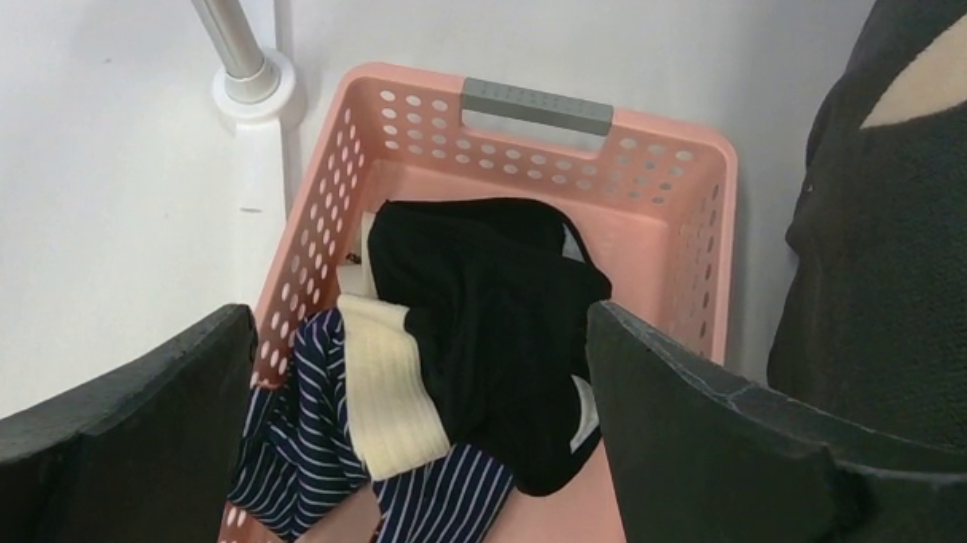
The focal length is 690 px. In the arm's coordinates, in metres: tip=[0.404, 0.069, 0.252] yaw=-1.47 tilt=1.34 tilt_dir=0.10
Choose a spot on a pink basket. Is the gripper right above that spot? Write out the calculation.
Pink basket: pixel (645, 191)
Spot straight below the gripper: (426, 437)
Error right in the picture ≈ 0.125 m
Error up in the picture ≈ 0.145 m
Picture right, in the arm's axes = (cos(yaw), sin(yaw)) = (cos(-1.47), sin(-1.47)) = (0.101, -0.995)
Picture up, in the arm's axes = (-sin(yaw), cos(yaw)) = (0.995, 0.101)
Move = error right × picture right + error up × picture up = 0.125 × (0.101, -0.995) + 0.145 × (0.995, 0.101) = (0.157, -0.110) m
New position = tip + move = (0.404, 0.069) + (0.157, -0.110) = (0.561, -0.041) m
Distance to move = √(0.157² + (-0.110)²) = 0.192 m
Lined up (within 0.02 m)? 0.192 ≥ 0.02, so no
